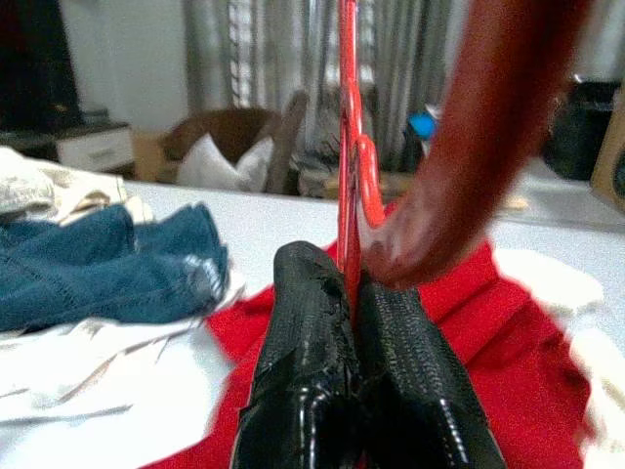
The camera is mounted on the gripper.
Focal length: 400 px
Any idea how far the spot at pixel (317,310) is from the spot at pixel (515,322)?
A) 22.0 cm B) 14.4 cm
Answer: A)
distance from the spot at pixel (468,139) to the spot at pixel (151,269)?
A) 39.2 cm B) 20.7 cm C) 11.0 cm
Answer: A)
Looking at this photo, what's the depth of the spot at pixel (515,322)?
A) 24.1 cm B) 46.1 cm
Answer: A)
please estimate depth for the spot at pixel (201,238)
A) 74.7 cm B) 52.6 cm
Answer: B)
